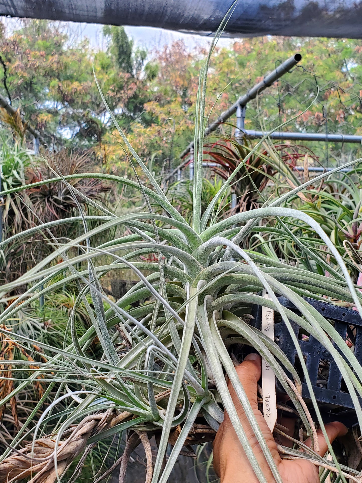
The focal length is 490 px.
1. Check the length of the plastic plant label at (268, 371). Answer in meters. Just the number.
0.145
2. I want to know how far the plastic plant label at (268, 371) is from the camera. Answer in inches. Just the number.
20.1
